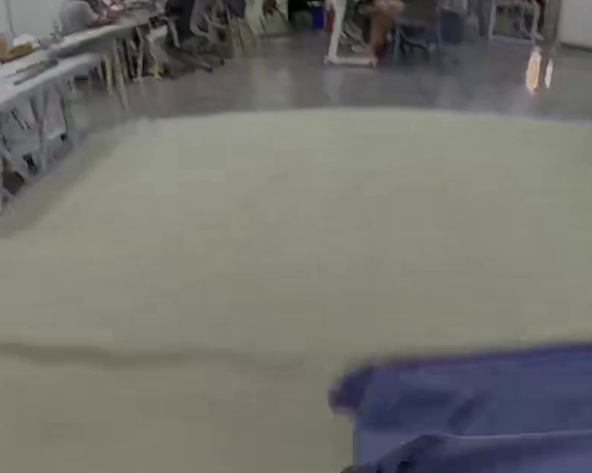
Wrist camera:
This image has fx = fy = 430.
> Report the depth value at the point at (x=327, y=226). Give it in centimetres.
About 68.3 centimetres
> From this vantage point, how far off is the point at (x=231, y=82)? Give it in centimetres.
About 383.7 centimetres
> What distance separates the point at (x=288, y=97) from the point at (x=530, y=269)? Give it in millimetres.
About 2924 millimetres
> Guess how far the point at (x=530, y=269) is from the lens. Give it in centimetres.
About 54.4 centimetres
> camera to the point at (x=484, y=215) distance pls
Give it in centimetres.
About 67.5 centimetres
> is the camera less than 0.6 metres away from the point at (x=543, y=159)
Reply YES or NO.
NO
